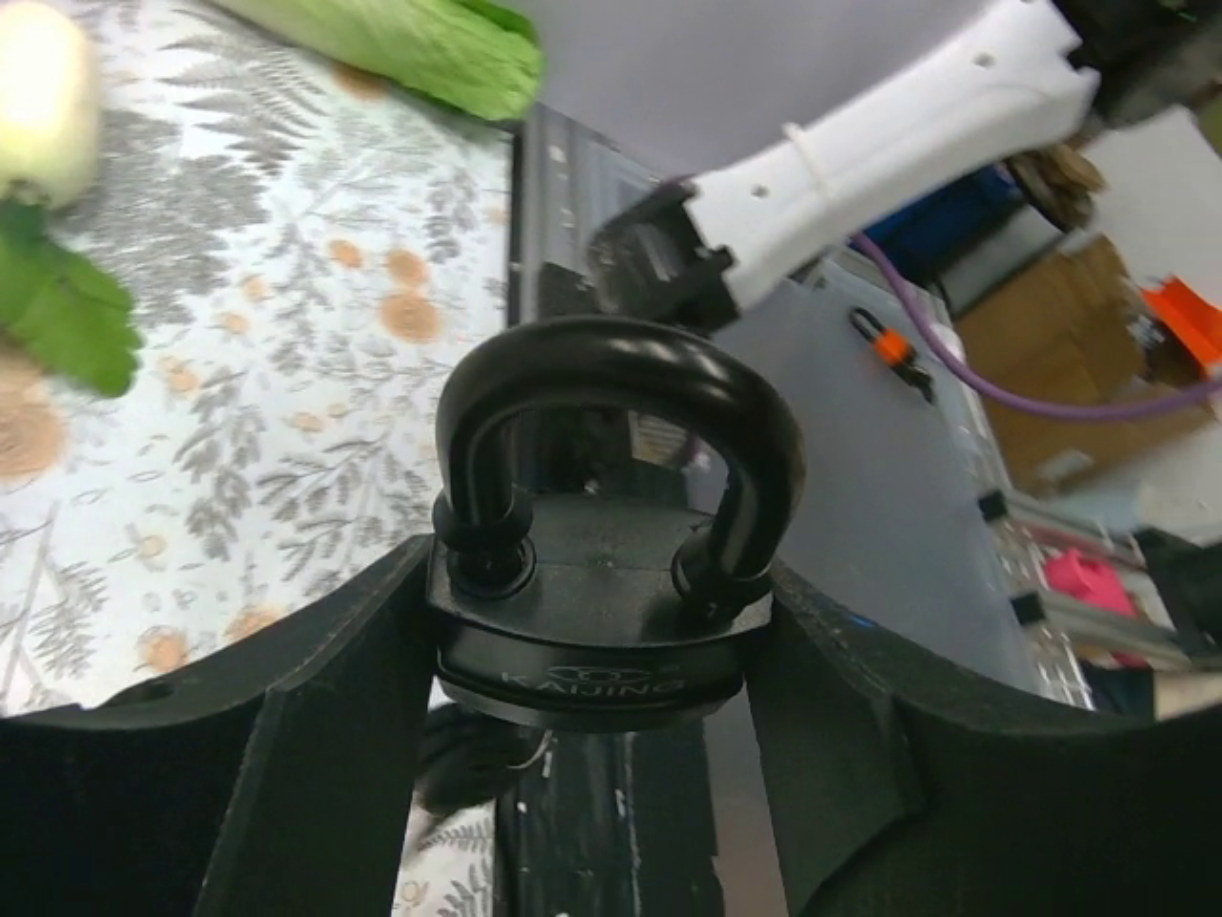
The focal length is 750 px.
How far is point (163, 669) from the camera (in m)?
0.31
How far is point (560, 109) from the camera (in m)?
0.66
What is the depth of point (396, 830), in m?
0.12
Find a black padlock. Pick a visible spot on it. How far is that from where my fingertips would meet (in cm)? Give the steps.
Where the fingertips would meet: at (589, 556), depth ≈ 14.9 cm
Black padlock: at (583, 625), depth ≈ 10.9 cm
Forward = object depth − fingertip depth = 10.9 − 14.9 = -4.0 cm
Right of the fingertips ≈ 0.0 cm
Down from the fingertips ≈ 0.5 cm
Total distance = √(forward² + right² + down²) = √((-4.0)² + 0.0² + 0.5²) = 4.0 cm
